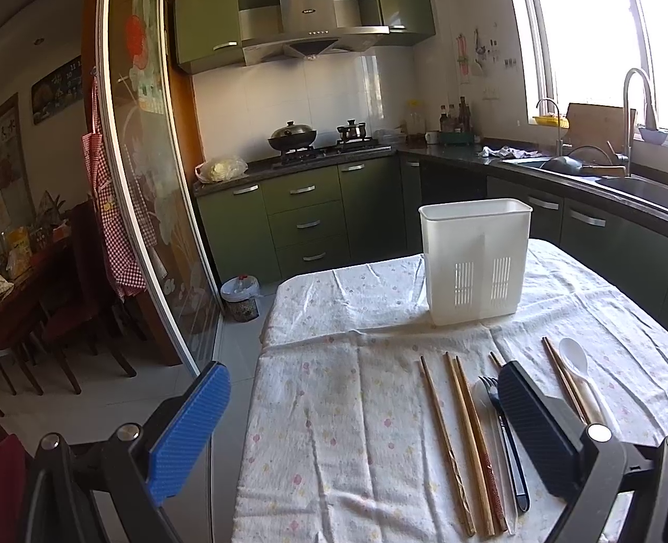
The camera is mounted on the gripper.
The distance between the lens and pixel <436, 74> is six feet.
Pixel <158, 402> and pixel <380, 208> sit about six feet from each other.
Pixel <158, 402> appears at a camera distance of four feet.
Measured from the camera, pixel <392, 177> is six feet away.
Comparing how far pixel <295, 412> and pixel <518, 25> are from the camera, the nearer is pixel <295, 412>.
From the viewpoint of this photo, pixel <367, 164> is six feet away.
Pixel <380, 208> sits seven feet from the camera.
